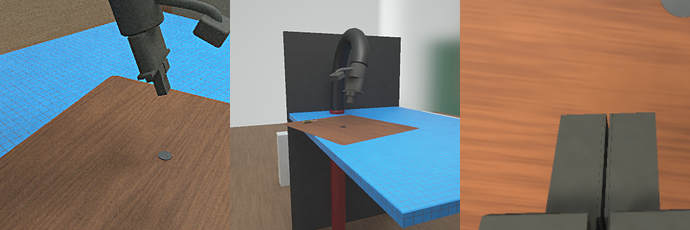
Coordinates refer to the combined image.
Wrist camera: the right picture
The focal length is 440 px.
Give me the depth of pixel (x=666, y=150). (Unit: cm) Around 23.9 cm.
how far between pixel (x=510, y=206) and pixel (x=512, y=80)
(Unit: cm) Around 8.1 cm.
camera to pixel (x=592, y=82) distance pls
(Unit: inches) Around 9.0 in.
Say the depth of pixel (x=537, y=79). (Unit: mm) Around 232 mm.
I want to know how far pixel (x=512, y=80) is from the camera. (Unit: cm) Around 23.4 cm.
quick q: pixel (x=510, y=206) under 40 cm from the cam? Yep.
